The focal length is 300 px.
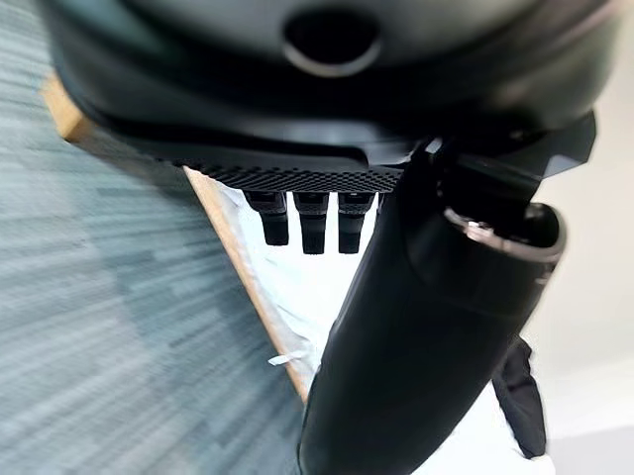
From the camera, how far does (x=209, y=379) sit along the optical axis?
798mm

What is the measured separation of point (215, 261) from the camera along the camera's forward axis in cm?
99.0

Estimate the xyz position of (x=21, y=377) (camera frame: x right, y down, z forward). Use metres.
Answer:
(-0.543, 0.224, 0.514)

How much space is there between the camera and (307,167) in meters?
0.073

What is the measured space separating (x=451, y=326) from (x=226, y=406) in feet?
2.958

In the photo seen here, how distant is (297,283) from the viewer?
0.530 meters

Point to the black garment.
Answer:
[520, 395]

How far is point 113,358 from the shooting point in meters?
0.648

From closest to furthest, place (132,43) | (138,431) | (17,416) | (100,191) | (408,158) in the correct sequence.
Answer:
(132,43)
(408,158)
(17,416)
(138,431)
(100,191)

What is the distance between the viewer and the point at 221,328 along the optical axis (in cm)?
89.8

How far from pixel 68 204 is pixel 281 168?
34.53 inches

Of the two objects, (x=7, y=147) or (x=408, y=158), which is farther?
(x=7, y=147)

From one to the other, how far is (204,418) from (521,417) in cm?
70.0

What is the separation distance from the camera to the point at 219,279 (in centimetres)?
96.9

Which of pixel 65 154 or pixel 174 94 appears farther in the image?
pixel 65 154

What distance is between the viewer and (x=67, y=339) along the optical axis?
0.597m

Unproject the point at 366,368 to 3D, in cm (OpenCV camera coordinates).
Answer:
(0.8, 2.7, 6.8)

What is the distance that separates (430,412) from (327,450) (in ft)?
0.111
